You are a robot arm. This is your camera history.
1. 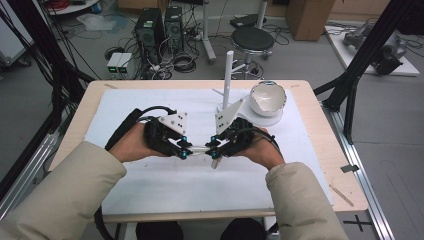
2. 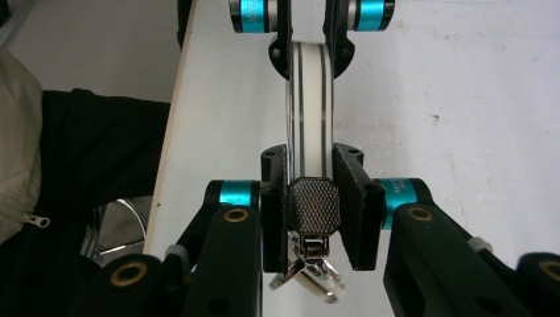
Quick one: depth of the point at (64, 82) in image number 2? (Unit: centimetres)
104.4
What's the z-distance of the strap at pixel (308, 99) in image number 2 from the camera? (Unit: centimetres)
11.6
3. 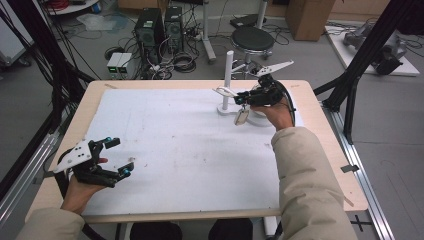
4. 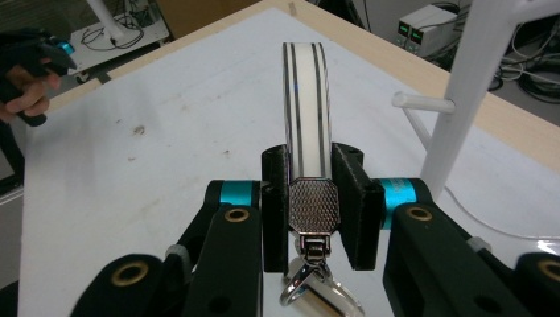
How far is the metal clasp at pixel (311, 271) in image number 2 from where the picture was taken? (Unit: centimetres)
9.5
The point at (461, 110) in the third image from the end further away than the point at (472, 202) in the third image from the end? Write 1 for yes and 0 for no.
1
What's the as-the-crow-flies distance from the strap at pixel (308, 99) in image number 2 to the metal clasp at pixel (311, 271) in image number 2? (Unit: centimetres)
6.5
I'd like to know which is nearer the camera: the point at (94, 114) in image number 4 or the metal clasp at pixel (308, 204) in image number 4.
metal clasp at pixel (308, 204) in image number 4
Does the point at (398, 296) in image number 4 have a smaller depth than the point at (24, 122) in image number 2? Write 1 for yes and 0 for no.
1
